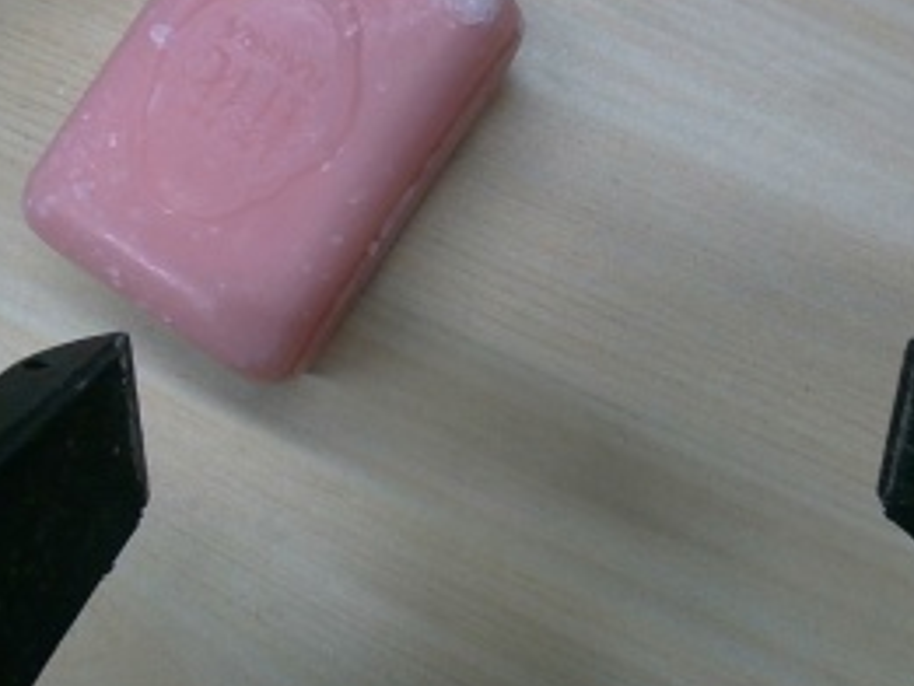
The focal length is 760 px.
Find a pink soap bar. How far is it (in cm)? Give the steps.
Position in the image: (278, 110)
Opposite edges: (137, 18), (412, 206)
Size in the image = √((412 - 137)² + (206 - 18)²) = 333 px
Actual size ≈ 5.4 cm
Distance = focal length × actual size / size in the image = 760 × 5.4 / 333 = 12.3 cm
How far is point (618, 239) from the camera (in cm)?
14.2
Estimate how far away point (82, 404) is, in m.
0.078
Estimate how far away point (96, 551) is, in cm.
8.1
